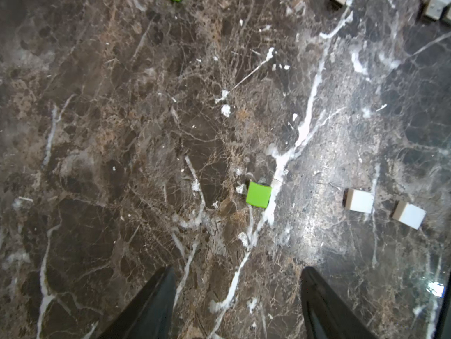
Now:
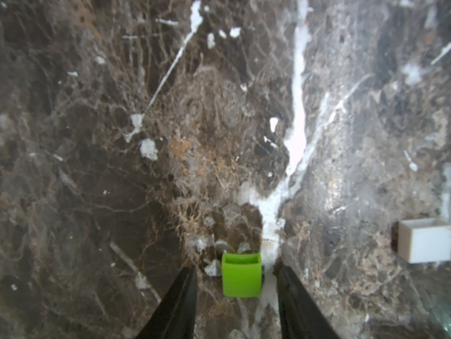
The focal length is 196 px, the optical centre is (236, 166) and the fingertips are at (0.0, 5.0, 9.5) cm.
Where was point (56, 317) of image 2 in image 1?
[133, 195]
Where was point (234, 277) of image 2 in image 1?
[256, 193]
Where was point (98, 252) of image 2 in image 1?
[176, 160]
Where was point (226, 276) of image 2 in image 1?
[250, 192]
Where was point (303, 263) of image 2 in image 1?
[292, 199]
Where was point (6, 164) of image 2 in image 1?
[142, 94]
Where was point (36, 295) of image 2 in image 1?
[126, 178]
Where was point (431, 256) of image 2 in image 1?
[360, 208]
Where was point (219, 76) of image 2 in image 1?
[273, 85]
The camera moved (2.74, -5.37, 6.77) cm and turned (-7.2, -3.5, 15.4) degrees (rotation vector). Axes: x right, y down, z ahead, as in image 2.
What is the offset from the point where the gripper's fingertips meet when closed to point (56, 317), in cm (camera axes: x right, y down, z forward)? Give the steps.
Same point in image 1: (133, 195)
Lens distortion: small
With the camera's turn undone = (133, 195) rotated by (7.2, 3.5, -15.4) degrees = (157, 193)
Parallax in y = 193 − 317 = -124 px
Pixels from centre = 193 − 166 = 27 px
Depth = (focal length × move down − pixels from centre × move ahead) / parallax = (196 × (-5.37) − 27 × 6.77) / (-124) = (-1052.52 − 182.79) / (-124) = -1235.31 / (-124) = 10.0 cm
Right of the camera ≈ -9.2 cm
Down from the camera ≈ 7.3 cm
Offset = (right, down, depth) − fingertips = (-9.2, 7.3, 10.0) − (0.0, 5.0, 9.5) = (-9.2, 2.3, 0.5) cm
If I closed now, would that point be between the fingertips? no
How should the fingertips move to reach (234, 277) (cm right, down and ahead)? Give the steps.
Same point in image 1: (256, 193)
Lens distortion: small
With the camera's turn undone = (256, 193) rotated by (7.2, 3.5, -15.4) degrees = (271, 161)
Parallax in y = 161 − 277 = -116 px
Pixels from centre = 161 − 166 = -5 px
Depth = (focal length × move down − pixels from centre × move ahead) / parallax = (196 × (-5.37) − (-5) × 6.77) / (-116) = (-1052.52 − (-33.85)) / (-116) = -1018.67 / (-116) = 8.8 cm
Right of the camera ≈ -0.1 cm
Down from the camera ≈ 4.7 cm
Offset = (right, down, depth) − fingertips = (-0.1, 4.7, 8.8) − (0.0, 5.0, 9.5) = (-0.1, -0.3, -0.7) cm
If I closed now, would that point be between the fingertips? yes
